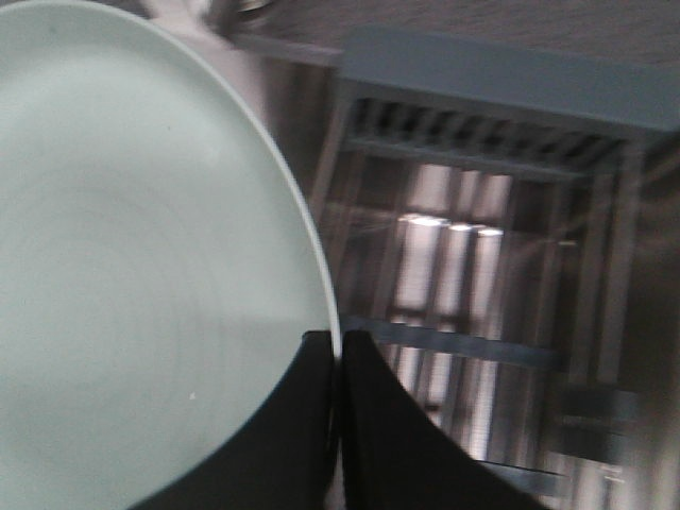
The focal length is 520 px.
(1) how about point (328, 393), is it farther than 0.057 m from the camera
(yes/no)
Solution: Yes.
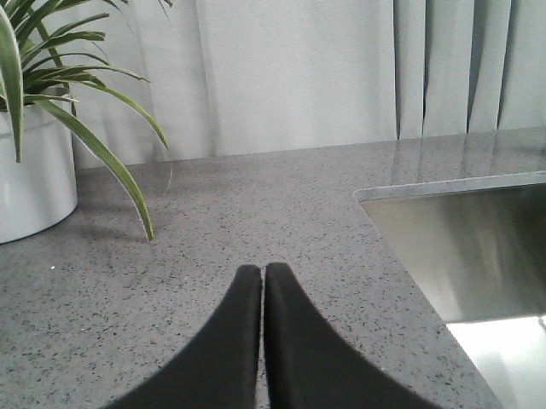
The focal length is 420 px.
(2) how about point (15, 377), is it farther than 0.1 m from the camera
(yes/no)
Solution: Yes.
